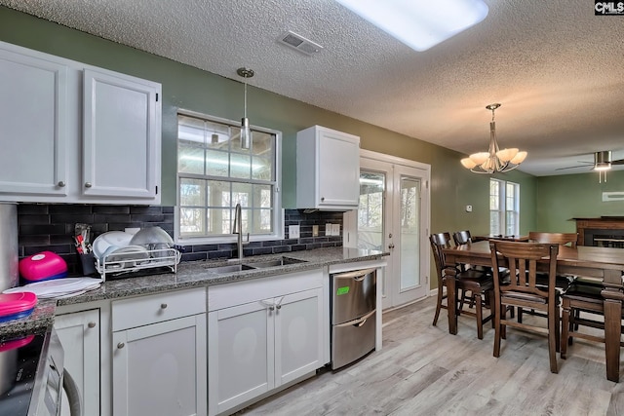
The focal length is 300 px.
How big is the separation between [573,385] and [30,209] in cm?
381

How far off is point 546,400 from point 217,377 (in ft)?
7.22

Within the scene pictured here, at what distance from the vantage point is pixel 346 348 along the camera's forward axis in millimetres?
2467

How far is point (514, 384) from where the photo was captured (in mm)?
2270

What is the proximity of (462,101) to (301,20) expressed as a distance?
1992 millimetres

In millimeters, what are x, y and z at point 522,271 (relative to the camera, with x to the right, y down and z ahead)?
(1771, 534, 2547)

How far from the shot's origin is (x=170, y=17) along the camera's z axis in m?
1.78

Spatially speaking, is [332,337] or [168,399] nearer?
[168,399]

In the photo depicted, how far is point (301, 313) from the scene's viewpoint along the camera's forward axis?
2.21 metres

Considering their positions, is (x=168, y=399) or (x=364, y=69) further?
(x=364, y=69)

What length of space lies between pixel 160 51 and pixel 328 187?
1.69 meters

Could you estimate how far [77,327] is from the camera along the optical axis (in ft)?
4.51

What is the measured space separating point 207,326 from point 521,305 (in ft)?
8.42

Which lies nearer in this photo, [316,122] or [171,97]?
[171,97]

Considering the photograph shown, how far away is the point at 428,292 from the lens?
4656 mm

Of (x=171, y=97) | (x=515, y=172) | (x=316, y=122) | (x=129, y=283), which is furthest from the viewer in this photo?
(x=515, y=172)

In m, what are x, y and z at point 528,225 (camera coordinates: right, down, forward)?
(5.91, 0.48, 8.23)

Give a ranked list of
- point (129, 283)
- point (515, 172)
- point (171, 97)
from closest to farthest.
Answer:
1. point (129, 283)
2. point (171, 97)
3. point (515, 172)

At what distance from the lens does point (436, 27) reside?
1831mm

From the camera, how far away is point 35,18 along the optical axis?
1.78m

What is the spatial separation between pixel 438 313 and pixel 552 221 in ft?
23.7

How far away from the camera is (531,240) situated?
4043 millimetres

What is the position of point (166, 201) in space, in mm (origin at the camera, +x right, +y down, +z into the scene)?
(-1079, -51, 2236)
